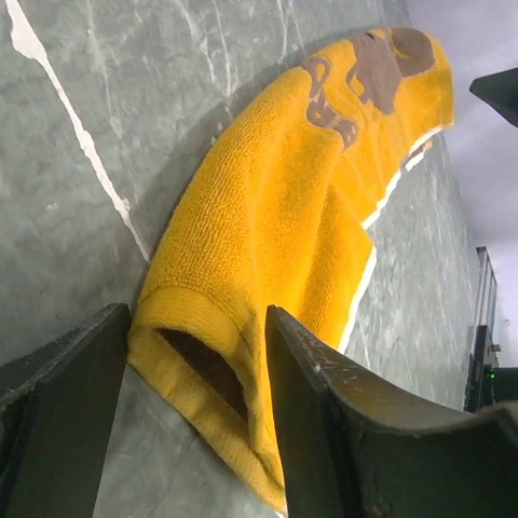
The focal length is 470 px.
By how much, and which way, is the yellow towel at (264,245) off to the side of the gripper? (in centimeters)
Right: 2.8 cm
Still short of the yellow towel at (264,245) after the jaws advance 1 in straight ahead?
Yes
